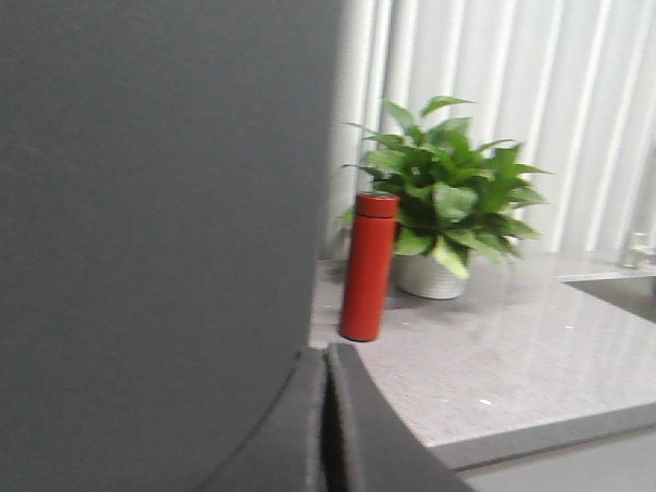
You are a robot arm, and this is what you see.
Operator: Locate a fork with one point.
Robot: This photo doesn't show any fork.
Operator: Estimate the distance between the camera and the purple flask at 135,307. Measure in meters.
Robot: I don't see any purple flask in this image.
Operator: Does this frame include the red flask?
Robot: Yes
